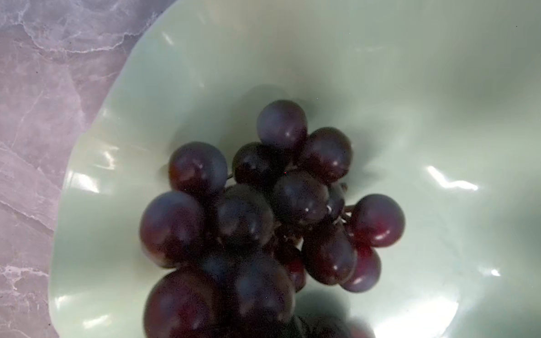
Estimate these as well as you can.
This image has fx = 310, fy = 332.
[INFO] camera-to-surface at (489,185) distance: 11.9 cm
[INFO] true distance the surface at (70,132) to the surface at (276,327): 17.5 cm
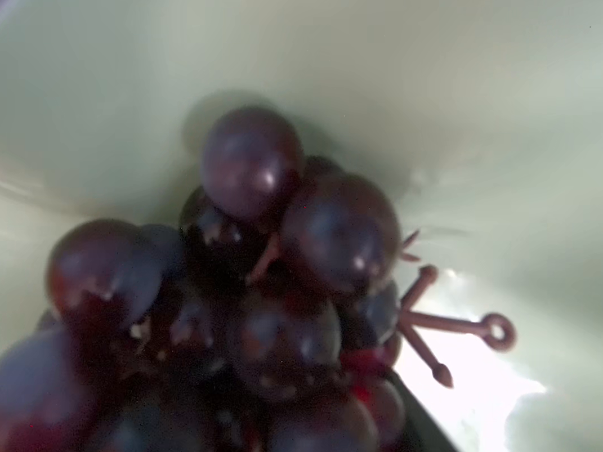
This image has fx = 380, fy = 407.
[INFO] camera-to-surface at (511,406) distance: 12.1 cm
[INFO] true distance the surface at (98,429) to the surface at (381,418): 4.8 cm
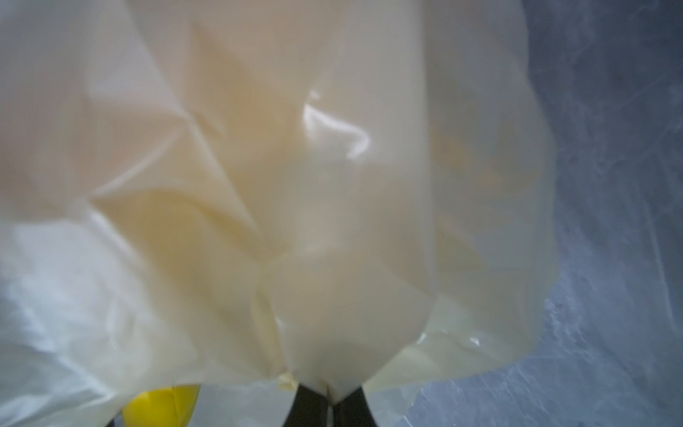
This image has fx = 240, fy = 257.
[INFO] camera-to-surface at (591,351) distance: 12.6 cm
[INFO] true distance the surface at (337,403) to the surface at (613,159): 14.7 cm
